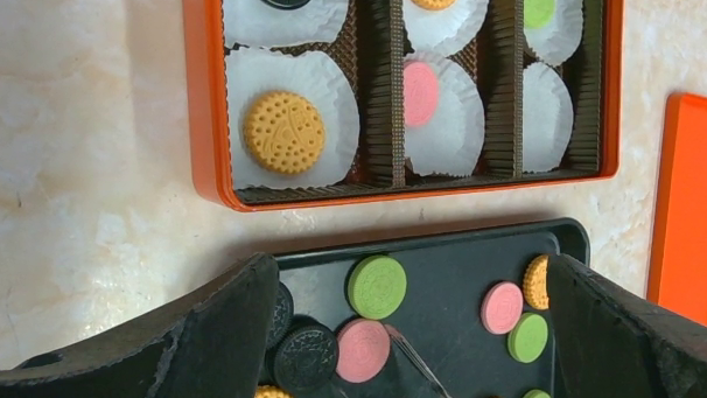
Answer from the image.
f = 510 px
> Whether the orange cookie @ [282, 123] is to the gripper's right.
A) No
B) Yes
A) No
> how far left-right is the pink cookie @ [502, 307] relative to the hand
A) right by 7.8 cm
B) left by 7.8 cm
A) right by 7.8 cm
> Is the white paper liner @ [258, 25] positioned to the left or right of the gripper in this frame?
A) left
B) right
A) left
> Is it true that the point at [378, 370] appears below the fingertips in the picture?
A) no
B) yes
B) yes
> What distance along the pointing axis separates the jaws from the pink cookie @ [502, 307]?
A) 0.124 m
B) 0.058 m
A) 0.124 m
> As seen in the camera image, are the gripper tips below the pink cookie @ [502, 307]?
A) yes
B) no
B) no
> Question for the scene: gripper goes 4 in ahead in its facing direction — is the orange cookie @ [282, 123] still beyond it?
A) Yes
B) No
A) Yes
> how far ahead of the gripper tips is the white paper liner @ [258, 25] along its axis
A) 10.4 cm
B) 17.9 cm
B) 17.9 cm
